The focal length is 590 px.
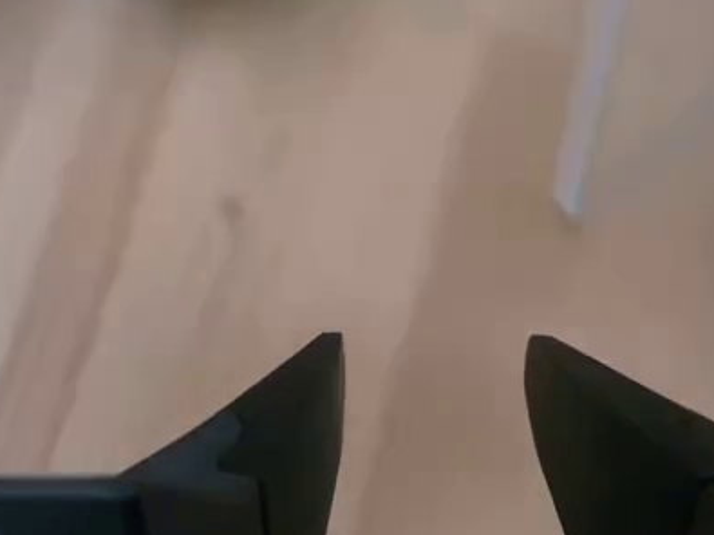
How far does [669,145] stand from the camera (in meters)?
0.180

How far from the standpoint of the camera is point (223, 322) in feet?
0.561

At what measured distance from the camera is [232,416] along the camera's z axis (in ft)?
0.239

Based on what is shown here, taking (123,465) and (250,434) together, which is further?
(123,465)

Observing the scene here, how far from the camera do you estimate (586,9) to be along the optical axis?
0.608ft

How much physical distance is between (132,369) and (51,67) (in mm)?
97

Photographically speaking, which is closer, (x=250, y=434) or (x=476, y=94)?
(x=250, y=434)

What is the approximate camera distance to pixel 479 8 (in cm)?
18.6

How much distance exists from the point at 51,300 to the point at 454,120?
130 mm

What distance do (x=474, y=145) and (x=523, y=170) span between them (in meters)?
0.017

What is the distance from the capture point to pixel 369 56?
0.601ft

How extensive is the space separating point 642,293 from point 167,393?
0.468 feet

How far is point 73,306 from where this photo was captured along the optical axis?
172 mm

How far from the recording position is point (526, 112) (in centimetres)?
18.0

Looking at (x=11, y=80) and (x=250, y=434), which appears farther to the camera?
(x=11, y=80)

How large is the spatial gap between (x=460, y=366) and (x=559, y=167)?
0.223ft

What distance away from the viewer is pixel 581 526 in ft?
0.267

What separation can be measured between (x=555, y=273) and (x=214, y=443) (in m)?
0.132

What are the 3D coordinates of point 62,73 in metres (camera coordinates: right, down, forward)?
(-0.091, -0.060, 0.185)

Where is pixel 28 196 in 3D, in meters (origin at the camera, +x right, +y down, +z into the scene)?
(-0.096, -0.021, 0.176)

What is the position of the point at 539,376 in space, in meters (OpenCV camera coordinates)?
(0.030, 0.018, 0.095)
